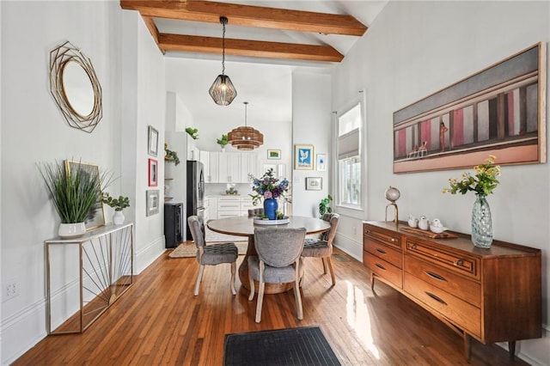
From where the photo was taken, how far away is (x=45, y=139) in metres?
2.07

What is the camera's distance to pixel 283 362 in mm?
1695

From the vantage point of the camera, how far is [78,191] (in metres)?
2.18

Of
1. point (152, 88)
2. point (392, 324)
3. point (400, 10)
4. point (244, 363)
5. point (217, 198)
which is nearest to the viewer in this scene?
point (244, 363)

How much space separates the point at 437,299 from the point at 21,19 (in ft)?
12.0

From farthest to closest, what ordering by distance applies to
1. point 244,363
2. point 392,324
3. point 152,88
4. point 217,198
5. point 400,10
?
1. point 217,198
2. point 152,88
3. point 400,10
4. point 392,324
5. point 244,363

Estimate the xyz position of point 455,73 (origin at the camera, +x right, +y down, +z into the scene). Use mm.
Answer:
(1616, -979, 2289)

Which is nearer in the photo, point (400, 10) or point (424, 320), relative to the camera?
point (424, 320)

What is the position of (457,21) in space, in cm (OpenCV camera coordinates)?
(161, -142, 226)

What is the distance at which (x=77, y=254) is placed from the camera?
246 centimetres

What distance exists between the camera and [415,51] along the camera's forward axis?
2.83 meters

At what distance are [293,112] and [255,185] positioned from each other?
281cm

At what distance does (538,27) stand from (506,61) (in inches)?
9.0

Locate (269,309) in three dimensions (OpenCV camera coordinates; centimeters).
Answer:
(-5, 120, 242)

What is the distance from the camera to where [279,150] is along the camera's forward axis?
29.1 ft

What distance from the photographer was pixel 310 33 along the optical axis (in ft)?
15.0

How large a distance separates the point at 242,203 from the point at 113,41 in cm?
559

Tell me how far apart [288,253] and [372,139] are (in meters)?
2.37

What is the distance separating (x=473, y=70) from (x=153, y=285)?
386 cm

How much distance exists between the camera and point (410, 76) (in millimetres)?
2912

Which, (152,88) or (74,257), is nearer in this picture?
(74,257)

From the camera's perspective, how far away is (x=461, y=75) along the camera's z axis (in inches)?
87.5
